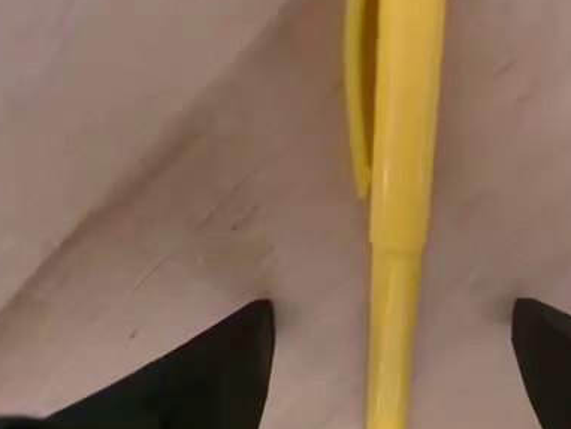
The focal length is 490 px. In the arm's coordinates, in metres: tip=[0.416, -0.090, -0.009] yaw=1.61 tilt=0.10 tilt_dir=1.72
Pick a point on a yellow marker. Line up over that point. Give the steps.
Yellow marker: pixel (395, 221)
Spot straight below the gripper: (398, 324)
Offset right in the image ≈ -0.003 m
Offset up in the image ≈ 0.026 m
Image right, in the arm's axes = (cos(yaw), sin(yaw)) = (cos(1.61), sin(1.61)) = (-0.039, 0.999)
Image up, in the arm's axes = (-sin(yaw), cos(yaw)) = (-0.999, -0.039)
Move = offset right × image right + offset up × image up = -0.003 × (-0.039, 0.999) + 0.026 × (-0.999, -0.039) = (-0.026, -0.004) m
Target = tip + move = (0.416, -0.090) + (-0.026, -0.004) = (0.390, -0.094) m
Distance to move = √((-0.026)² + (-0.004)²) = 0.026 m
Already lined up (within 0.02 m)? 0.026 ≥ 0.02, so no
